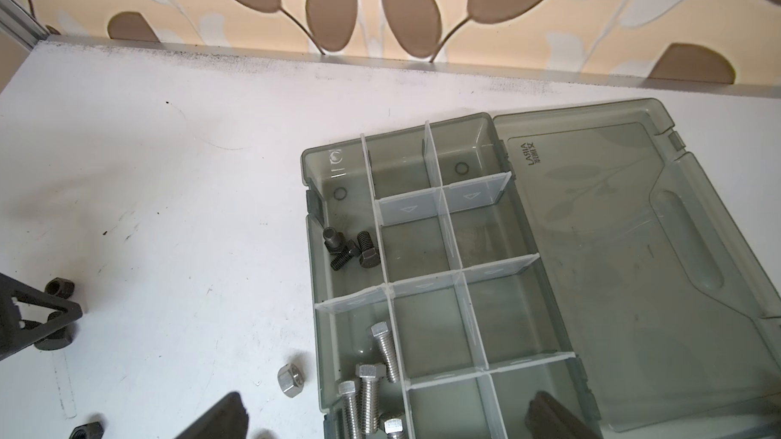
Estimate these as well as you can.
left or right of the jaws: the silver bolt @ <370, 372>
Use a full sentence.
To line up with the silver bolt @ <370, 372>, the gripper must shift left.
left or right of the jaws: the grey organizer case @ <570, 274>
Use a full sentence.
To line up with the grey organizer case @ <570, 274>, the gripper must shift right.
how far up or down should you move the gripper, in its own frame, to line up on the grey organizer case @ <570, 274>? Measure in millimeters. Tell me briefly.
It's 63 mm down in the gripper's frame.
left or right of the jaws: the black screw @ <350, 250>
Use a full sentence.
To line up with the black screw @ <350, 250>, the gripper must shift left.
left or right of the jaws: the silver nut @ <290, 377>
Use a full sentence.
To line up with the silver nut @ <290, 377>, the gripper must shift left.
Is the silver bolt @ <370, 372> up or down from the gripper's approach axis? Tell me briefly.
You'd move down.
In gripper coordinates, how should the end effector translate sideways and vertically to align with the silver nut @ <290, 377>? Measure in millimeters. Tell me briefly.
You'd move 83 mm left and 122 mm down.
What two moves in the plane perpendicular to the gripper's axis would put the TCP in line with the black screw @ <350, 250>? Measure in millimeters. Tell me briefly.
You'd move 34 mm left and 46 mm down.
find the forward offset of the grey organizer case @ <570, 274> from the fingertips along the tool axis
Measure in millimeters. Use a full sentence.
The remaining forward travel before the fingers are even with the grey organizer case @ <570, 274> is 176 mm.
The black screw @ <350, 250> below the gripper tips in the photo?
No.
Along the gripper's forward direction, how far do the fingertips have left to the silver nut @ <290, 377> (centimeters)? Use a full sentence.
The silver nut @ <290, 377> lies ahead of the gripper tips, along the gripper axis, by 11.4 cm.
